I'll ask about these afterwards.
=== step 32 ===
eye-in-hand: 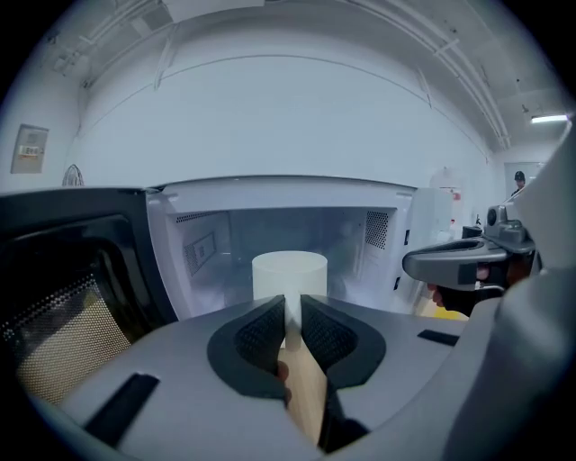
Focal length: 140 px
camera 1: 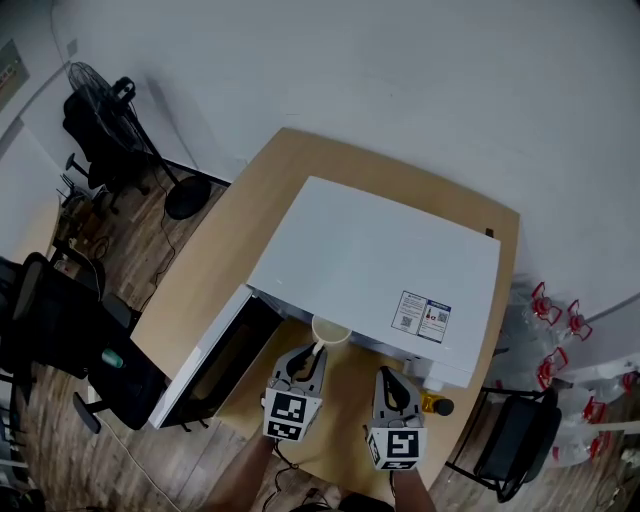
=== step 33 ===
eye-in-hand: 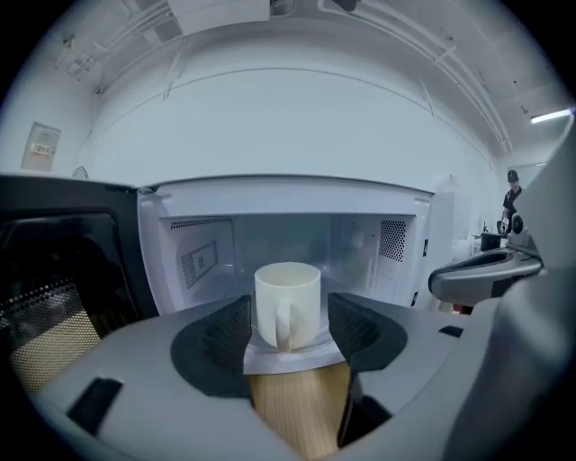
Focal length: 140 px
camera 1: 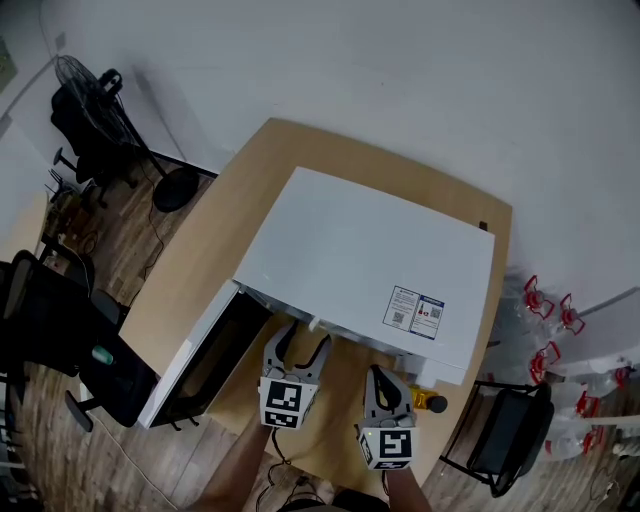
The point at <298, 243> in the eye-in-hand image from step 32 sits 16 in from the camera.
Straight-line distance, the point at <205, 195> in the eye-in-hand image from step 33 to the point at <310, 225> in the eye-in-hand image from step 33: 12 in.
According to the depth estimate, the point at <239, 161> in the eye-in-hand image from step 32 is 4 in from the camera.
